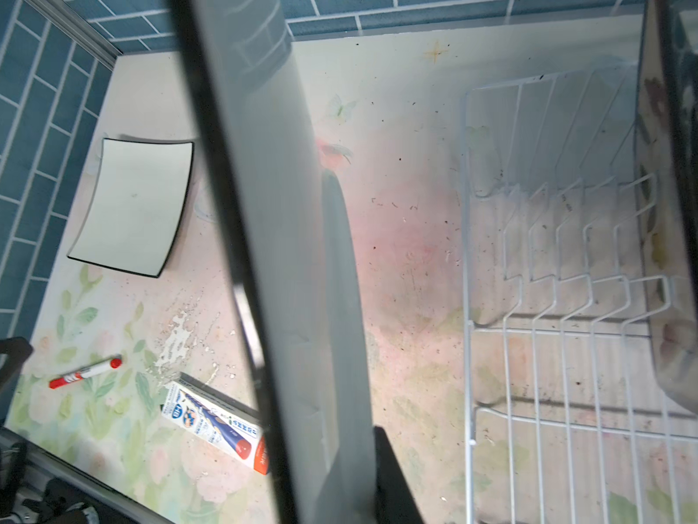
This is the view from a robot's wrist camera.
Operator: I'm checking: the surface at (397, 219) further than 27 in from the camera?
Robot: No
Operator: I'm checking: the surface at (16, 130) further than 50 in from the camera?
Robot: No
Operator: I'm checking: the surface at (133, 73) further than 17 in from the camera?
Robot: Yes
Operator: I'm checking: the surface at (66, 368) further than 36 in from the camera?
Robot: No
